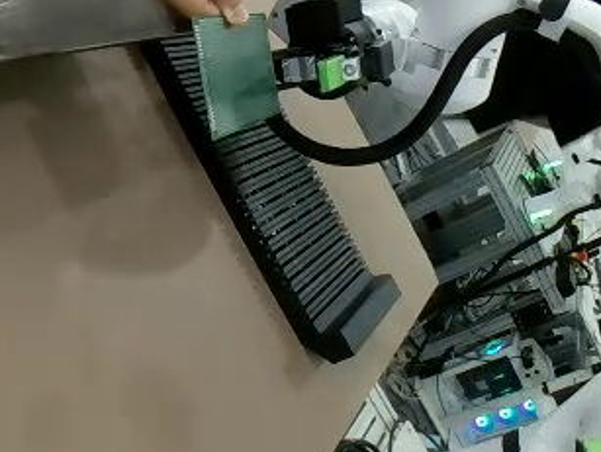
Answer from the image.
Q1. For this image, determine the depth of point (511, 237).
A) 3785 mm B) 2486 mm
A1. B

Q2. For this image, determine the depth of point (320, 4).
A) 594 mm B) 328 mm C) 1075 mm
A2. A

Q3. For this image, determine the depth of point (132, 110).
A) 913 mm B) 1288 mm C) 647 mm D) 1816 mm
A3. C

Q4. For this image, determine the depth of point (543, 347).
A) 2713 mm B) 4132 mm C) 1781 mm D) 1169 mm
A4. A

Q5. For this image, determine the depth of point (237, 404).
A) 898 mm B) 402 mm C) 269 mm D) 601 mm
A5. D

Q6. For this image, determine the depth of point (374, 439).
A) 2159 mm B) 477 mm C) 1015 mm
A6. C

